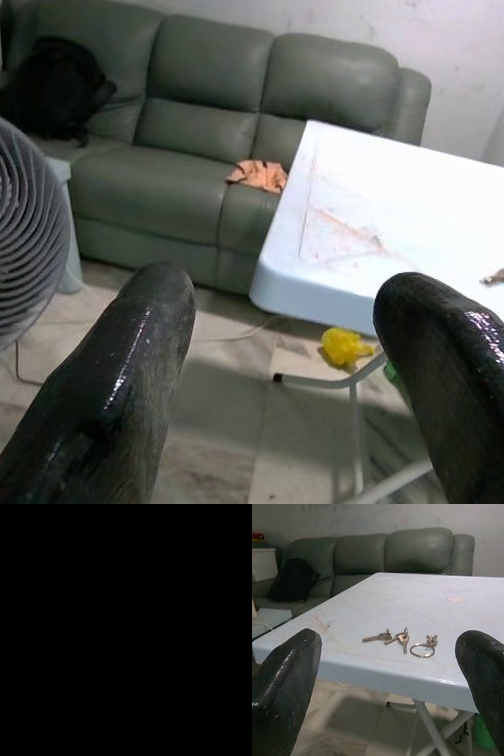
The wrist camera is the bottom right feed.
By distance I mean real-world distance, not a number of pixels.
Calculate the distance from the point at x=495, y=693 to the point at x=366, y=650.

distance from the point at x=495, y=693 to the point at x=366, y=650 is roughly 11.9 inches

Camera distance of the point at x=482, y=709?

From the lens, the point at x=482, y=709 is about 3.3 inches away.

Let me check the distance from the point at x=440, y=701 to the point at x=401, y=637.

A string stretched from the point at x=440, y=701 to the point at x=401, y=637 would measure 5.5 inches.

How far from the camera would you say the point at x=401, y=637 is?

The point at x=401, y=637 is at a depth of 15.6 inches.

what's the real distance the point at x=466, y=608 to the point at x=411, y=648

The vector from the point at x=466, y=608 to the point at x=411, y=648 has a length of 10.3 inches.

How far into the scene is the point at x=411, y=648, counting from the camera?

Measured from the camera, the point at x=411, y=648 is 14.6 inches away.

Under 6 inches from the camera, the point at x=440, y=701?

no

